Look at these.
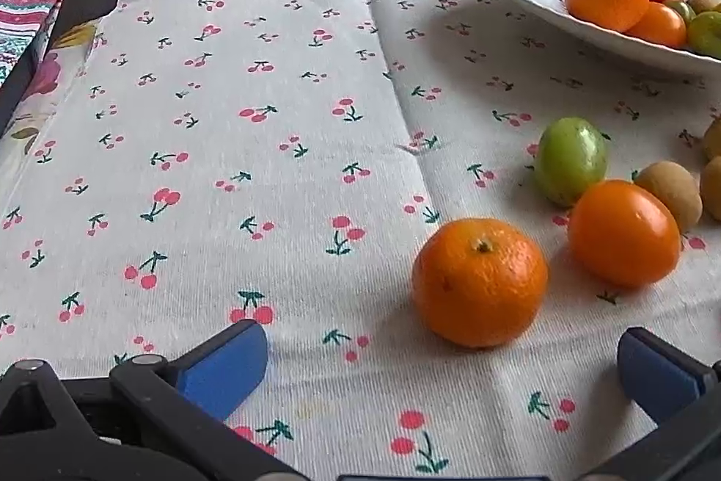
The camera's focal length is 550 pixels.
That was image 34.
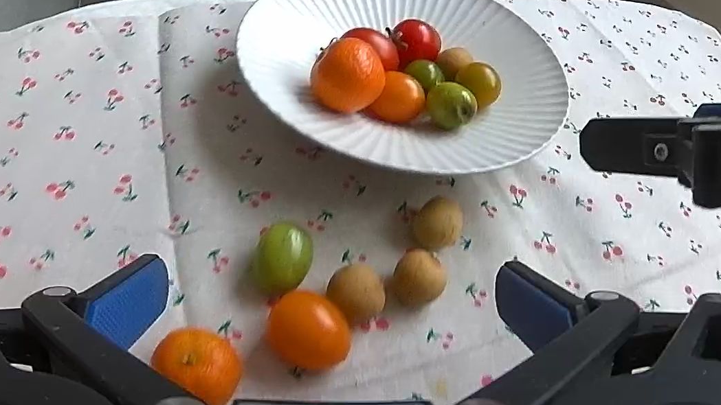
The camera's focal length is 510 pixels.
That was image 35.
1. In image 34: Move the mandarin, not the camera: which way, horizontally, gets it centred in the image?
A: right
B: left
B
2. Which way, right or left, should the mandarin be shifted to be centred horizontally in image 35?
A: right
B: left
A
